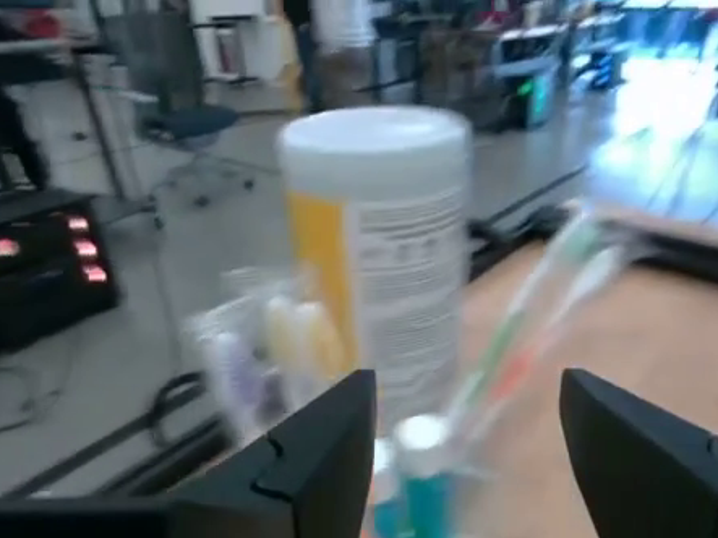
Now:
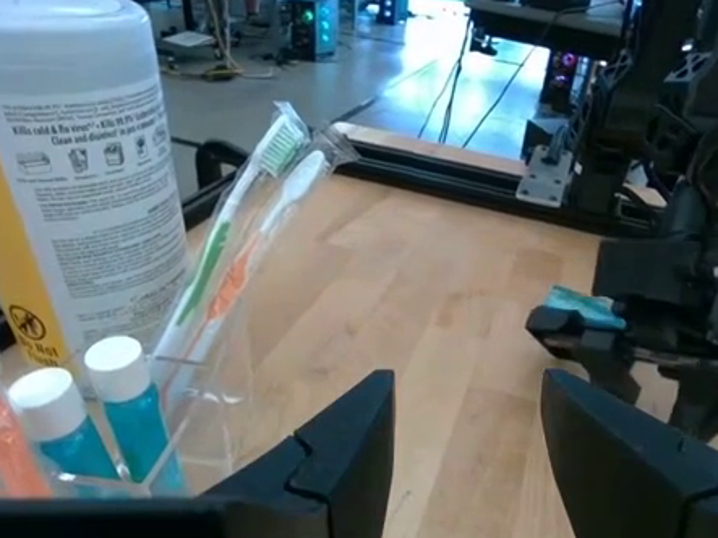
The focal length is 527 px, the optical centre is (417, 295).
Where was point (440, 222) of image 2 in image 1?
[695, 308]
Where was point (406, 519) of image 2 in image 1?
out of view
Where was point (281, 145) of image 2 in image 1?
[574, 242]
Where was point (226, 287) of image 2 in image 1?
[511, 374]
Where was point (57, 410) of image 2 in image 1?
[383, 480]
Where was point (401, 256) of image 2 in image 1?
[654, 344]
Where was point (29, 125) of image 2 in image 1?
[374, 225]
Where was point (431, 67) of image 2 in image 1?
[647, 131]
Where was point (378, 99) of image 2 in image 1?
[589, 165]
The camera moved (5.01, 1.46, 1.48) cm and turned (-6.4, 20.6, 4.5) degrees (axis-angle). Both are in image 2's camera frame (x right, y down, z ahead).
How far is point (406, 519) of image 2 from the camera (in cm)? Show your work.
Match in image 1: out of view, so can't triangulate
Estimated depth ≈ 27.8 cm
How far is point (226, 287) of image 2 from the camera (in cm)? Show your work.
Match in image 1: (511, 374)
Lens distortion: small
With the camera's turn undone = (511, 374) rotated by (6.4, -20.6, -4.5) degrees = (323, 314)
Shift in x = 323 − 226 = 97 px
Pixels from centre = 323 − 417 = -94 px
Depth = (focal length × move right − pixels from centre × move ahead) / shift = (527 × 5.01 − (-94) × 1.48) / 97 = (2640.27 − (-139.12)) / 97 = 2779.39 / 97 = 28.7 cm
